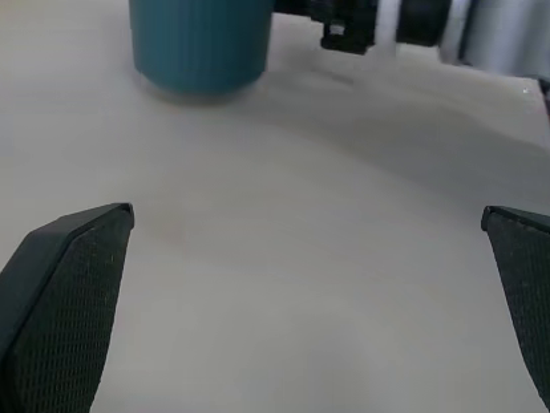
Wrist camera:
[INFO] straight-line distance the surface at (x=452, y=52) to the surface at (x=67, y=307): 10.6 inches
[INFO] farther one between the surface at (x=541, y=221) and the surface at (x=166, y=97): The surface at (x=166, y=97)
[INFO] viewer distance to the surface at (x=452, y=52): 11.4 inches
[INFO] the surface at (x=423, y=104) depth estimate: 12.8 inches
